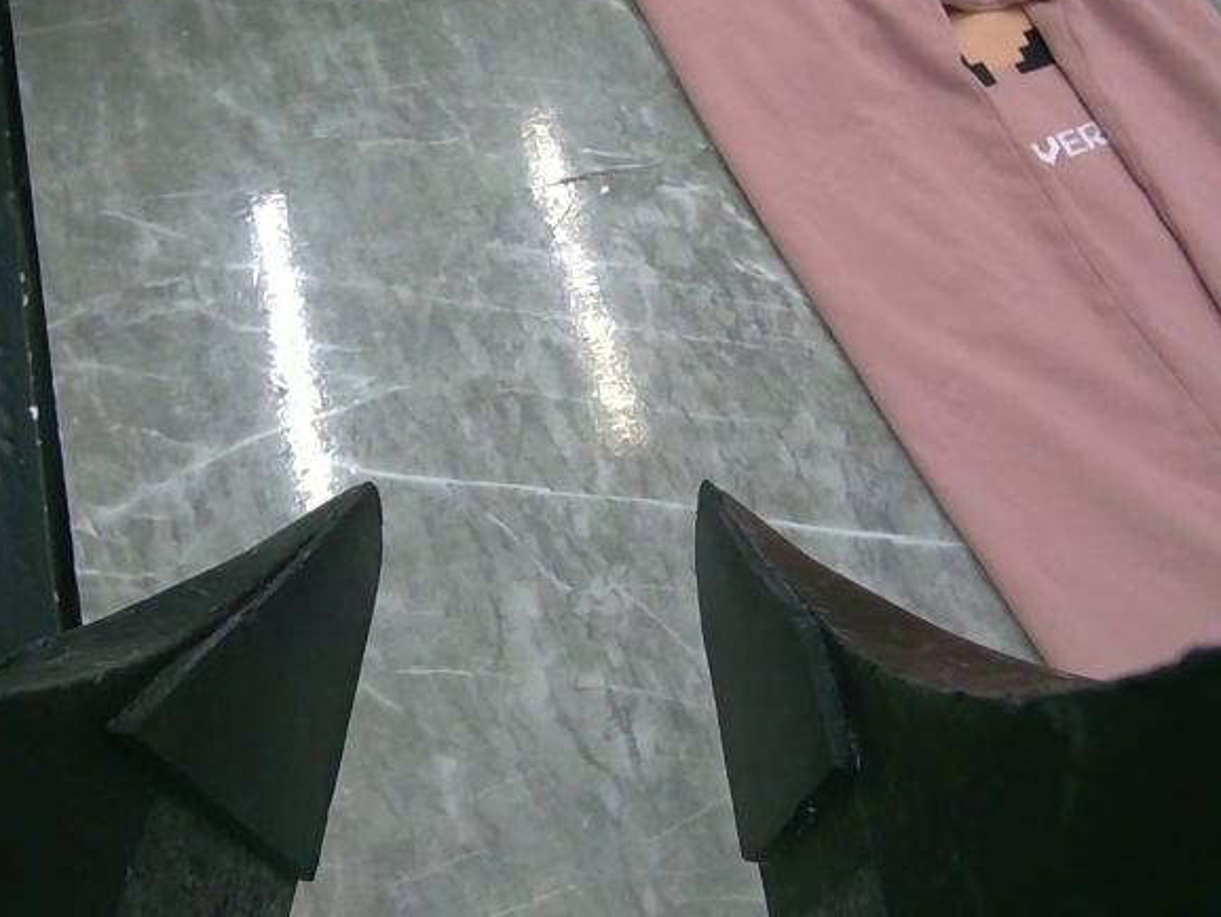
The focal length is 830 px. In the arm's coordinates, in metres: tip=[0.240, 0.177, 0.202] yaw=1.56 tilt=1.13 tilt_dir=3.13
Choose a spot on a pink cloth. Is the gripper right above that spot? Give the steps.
Pink cloth: pixel (1027, 326)
Going straight down, the gripper lands at: (550, 573)
Error right in the image ≈ 0.205 m
Error up in the image ≈ 0.106 m
Image right, in the arm's axes = (cos(yaw), sin(yaw)) = (cos(1.56), sin(1.56)) = (0.011, 1.000)
Image up, in the arm's axes = (-sin(yaw), cos(yaw)) = (-1.000, 0.011)
Move = error right × image right + error up × image up = 0.205 × (0.011, 1.000) + 0.106 × (-1.000, 0.011) = (-0.104, 0.206) m
New position = tip + move = (0.240, 0.177) + (-0.104, 0.206) = (0.136, 0.383) m
Length of the move = √((-0.104)² + 0.206²) = 0.231 m
Lined up (within 0.02 m)? 0.231 ≥ 0.02, so no
